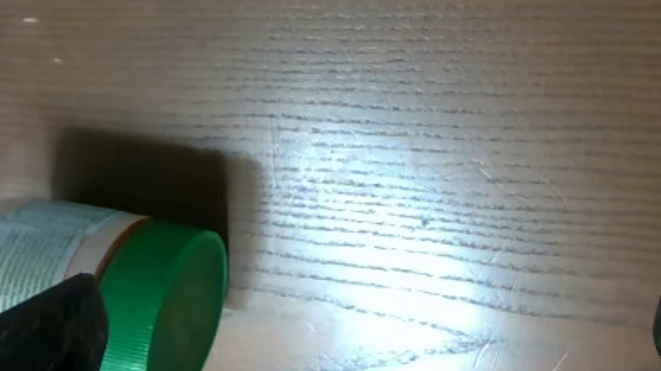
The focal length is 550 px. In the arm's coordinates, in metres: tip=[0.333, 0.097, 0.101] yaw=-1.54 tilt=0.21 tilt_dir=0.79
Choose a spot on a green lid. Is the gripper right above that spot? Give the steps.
Green lid: at (166, 275)
Spot straight below the gripper: (418, 136)
Gap right in the picture ≈ -0.080 m
Gap up in the picture ≈ -0.040 m
Picture right, in the arm's axes = (cos(yaw), sin(yaw)) = (cos(-1.54), sin(-1.54)) = (0.031, -1.000)
Picture up, in the arm's axes = (-sin(yaw), cos(yaw)) = (1.000, 0.031)
Move = gap right * picture right + gap up * picture up = -0.080 * (0.031, -1.000) + (-0.040) * (1.000, 0.031) = (-0.042, 0.079) m
New position = tip + move = (0.333, 0.097) + (-0.042, 0.079) = (0.291, 0.176) m
Length of the move = sqrt((-0.042)^2 + 0.079^2) = 0.089 m
Lined up (within 0.02 m)? 0.089 >= 0.02, so no
